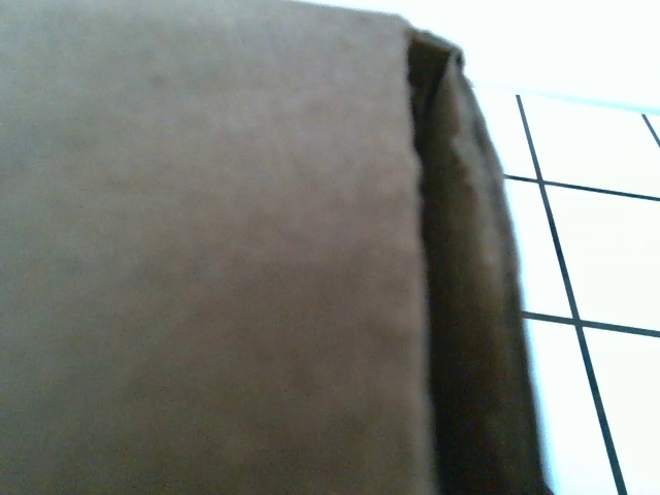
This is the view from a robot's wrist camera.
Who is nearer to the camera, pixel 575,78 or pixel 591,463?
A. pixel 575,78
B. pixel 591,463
B
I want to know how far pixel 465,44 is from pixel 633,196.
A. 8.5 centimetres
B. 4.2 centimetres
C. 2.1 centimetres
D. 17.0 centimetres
D
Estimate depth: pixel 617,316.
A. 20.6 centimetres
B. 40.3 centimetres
A
